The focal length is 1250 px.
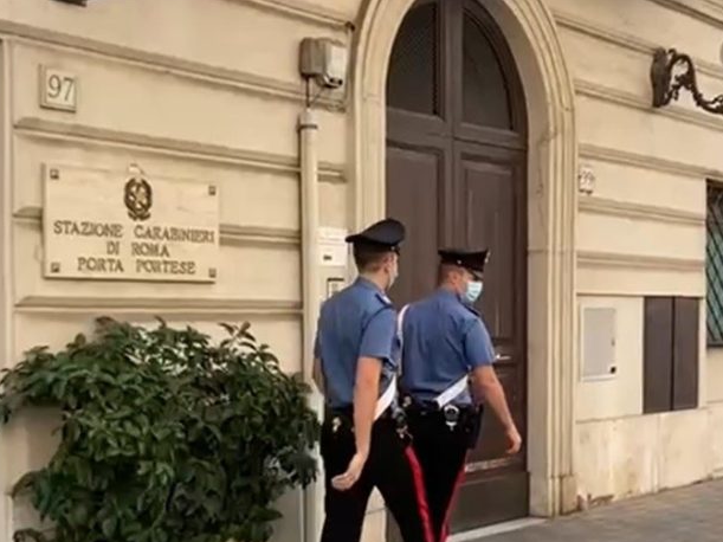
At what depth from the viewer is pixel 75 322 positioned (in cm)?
591

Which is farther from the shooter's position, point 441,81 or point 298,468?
point 441,81

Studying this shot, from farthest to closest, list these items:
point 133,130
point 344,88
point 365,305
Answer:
point 344,88 > point 133,130 > point 365,305

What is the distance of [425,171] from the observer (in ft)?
27.0

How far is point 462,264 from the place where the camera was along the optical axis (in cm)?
618

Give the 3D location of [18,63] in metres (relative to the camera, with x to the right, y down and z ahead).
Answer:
(-1.56, -0.94, 5.68)

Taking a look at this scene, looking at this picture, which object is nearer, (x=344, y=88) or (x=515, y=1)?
(x=344, y=88)

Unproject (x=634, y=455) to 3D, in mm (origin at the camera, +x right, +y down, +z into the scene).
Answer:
(2163, 1457, 9923)

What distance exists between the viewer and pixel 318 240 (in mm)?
7152

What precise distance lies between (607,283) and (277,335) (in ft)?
11.7

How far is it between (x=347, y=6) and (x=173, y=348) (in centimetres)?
269

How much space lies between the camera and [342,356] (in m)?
5.30

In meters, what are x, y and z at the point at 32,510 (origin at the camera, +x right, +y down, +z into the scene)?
(-1.50, 1.09, 5.65)

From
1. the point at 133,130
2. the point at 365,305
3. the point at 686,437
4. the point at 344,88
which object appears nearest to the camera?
the point at 365,305

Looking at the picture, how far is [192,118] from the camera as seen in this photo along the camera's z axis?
648cm

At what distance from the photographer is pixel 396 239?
5.36m

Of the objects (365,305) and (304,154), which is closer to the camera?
(365,305)

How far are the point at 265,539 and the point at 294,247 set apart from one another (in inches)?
70.4

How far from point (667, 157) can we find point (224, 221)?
5.04 metres

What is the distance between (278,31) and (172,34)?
84 cm

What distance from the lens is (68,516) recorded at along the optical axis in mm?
5342

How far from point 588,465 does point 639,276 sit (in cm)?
166

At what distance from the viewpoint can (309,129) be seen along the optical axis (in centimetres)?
709
